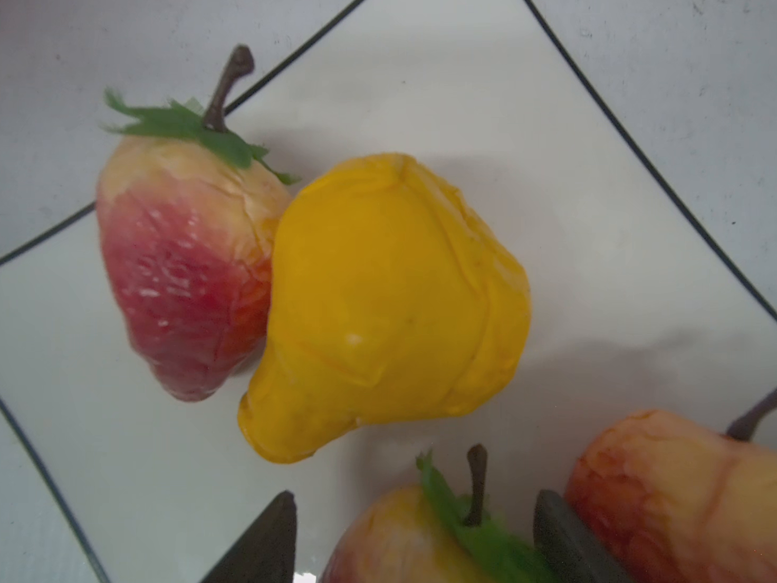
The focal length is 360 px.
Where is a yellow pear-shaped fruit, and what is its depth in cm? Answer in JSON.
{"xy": [398, 323], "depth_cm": 6.5}
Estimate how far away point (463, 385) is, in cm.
7.4
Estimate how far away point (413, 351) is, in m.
0.068
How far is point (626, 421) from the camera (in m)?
0.091
